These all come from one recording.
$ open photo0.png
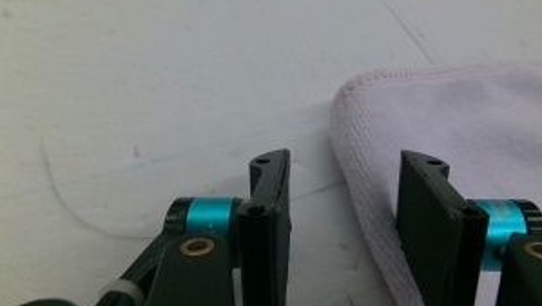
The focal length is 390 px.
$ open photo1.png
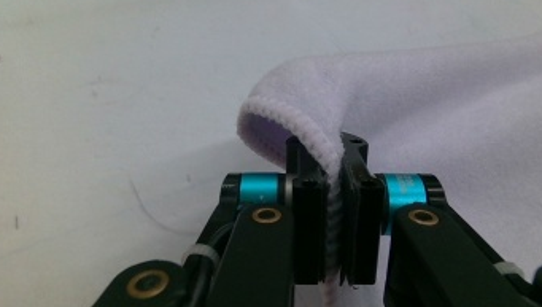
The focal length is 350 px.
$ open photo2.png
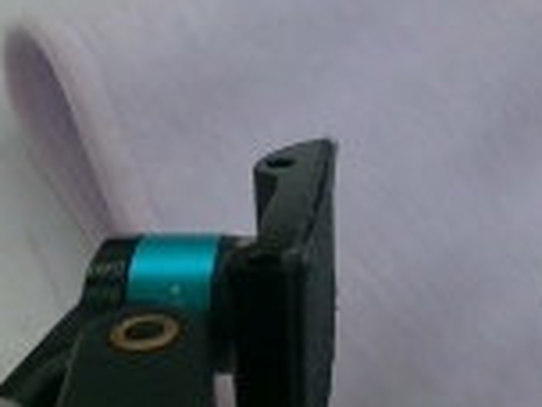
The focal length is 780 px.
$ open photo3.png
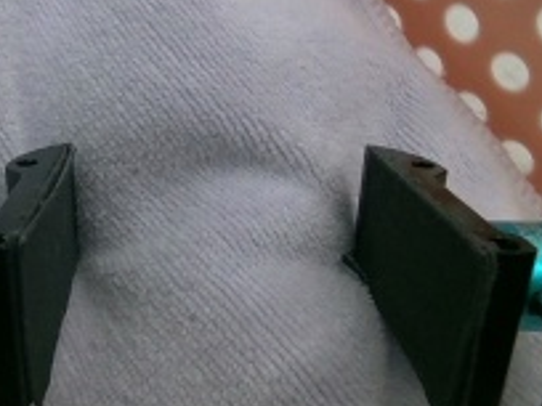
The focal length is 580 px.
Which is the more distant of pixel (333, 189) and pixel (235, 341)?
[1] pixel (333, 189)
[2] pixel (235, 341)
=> [1]
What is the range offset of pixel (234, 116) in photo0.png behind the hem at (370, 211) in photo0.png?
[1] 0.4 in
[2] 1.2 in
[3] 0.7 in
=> [2]
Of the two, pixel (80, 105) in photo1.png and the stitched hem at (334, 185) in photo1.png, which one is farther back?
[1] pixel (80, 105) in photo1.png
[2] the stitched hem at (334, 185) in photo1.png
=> [1]
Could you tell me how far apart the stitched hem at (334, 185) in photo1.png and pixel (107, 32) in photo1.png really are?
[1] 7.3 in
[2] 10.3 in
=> [1]
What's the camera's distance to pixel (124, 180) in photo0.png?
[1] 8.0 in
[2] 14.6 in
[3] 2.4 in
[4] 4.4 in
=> [4]
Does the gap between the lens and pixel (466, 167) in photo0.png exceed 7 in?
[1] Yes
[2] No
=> [2]
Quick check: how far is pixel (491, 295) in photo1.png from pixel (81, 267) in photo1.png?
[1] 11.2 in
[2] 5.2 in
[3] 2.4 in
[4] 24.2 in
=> [2]
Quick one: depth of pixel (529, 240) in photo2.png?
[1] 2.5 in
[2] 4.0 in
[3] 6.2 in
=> [3]
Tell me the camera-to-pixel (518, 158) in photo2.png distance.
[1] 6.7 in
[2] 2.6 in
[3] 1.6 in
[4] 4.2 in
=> [1]
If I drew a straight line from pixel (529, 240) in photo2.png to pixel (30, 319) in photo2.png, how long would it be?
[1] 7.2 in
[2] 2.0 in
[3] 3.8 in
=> [3]
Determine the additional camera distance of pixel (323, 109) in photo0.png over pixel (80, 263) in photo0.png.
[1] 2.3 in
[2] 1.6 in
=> [2]
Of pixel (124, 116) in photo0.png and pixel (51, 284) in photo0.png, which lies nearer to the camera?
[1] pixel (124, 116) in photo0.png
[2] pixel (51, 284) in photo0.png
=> [2]
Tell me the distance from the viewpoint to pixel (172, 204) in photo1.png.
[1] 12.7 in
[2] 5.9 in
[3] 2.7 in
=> [2]
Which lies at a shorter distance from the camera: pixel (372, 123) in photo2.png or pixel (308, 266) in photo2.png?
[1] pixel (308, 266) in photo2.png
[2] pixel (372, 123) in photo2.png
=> [1]
